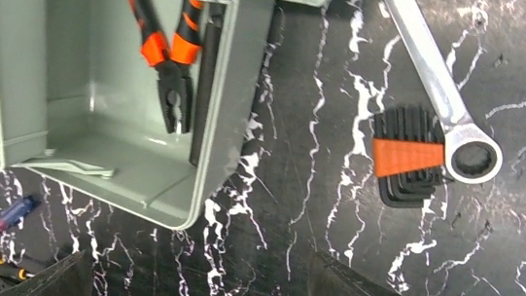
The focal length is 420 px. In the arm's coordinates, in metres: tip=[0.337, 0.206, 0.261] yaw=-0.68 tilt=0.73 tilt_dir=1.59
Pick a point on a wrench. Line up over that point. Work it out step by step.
Wrench: at (468, 140)
Where the gripper would land: (345, 143)
Offset right in the picture ≈ 0.087 m
Offset up in the picture ≈ 0.012 m
Picture right, in the arm's axes = (cos(yaw), sin(yaw)) = (cos(-0.68), sin(-0.68)) = (0.778, -0.629)
Picture up, in the arm's axes = (-sin(yaw), cos(yaw)) = (0.629, 0.778)
Move = offset right × picture right + offset up × picture up = 0.087 × (0.778, -0.629) + 0.012 × (0.629, 0.778) = (0.075, -0.045) m
Goal = tip + move = (0.337, 0.206) + (0.075, -0.045) = (0.412, 0.161) m
Length of the move = √(0.075² + (-0.045)²) = 0.087 m
Lined up before moving (within 0.02 m)? 0.087 ≥ 0.02, so no
